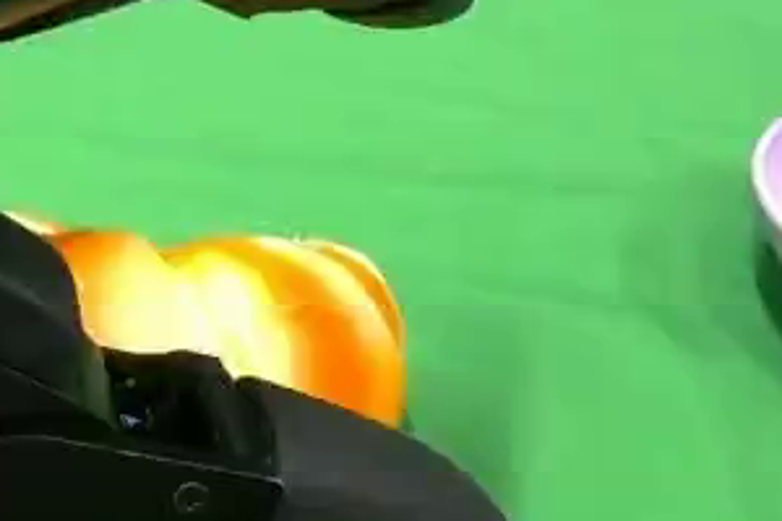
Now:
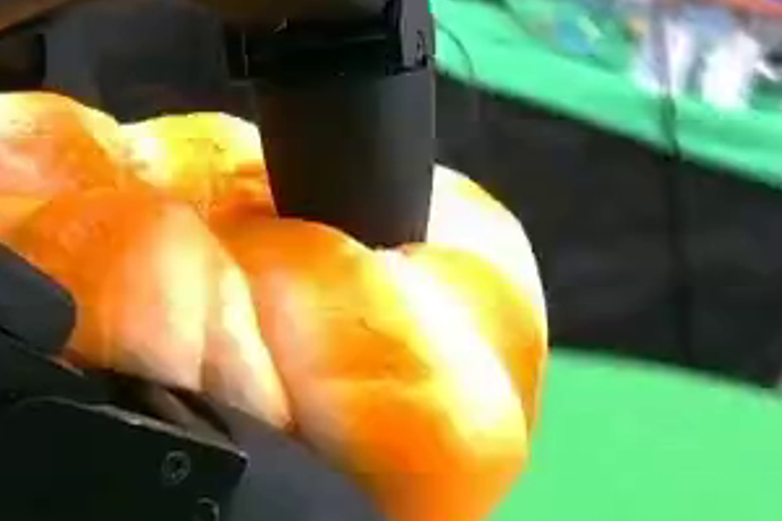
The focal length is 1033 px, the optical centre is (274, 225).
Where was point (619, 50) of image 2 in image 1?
out of view
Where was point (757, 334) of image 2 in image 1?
out of view
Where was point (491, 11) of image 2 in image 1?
out of view
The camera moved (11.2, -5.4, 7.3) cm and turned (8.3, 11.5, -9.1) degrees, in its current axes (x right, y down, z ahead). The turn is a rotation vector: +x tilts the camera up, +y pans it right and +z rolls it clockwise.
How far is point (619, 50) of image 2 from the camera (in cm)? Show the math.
Match in image 1: out of view, so can't triangulate
Estimated depth ≈ 105.3 cm
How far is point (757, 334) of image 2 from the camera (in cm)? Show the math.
Match in image 1: out of view, so can't triangulate
Estimated depth ≈ 96.1 cm
